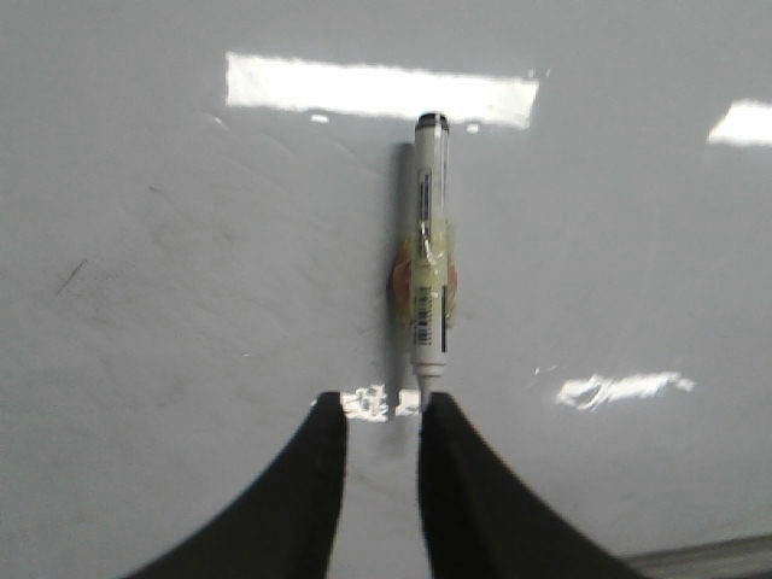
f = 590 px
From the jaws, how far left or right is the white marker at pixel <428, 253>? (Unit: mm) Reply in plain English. The lateral offset of the white marker at pixel <428, 253> from the gripper fingertips is 20 mm to the right.
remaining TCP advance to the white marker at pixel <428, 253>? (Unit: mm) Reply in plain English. The remaining forward travel before the fingers are even with the white marker at pixel <428, 253> is 140 mm.
